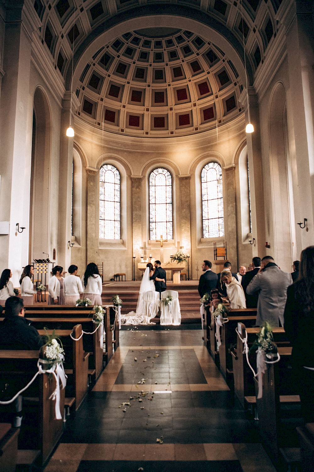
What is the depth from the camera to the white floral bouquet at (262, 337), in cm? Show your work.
Opposite edges: (265, 321), (265, 352)
Physical size across the view: about 28.6 cm
Size in the image = 352 - 321 = 31 px
Focal length: about 320 px
Distance = focal length * physical size / size in the image = 320 * 28.6 / 31 = 295.2 cm
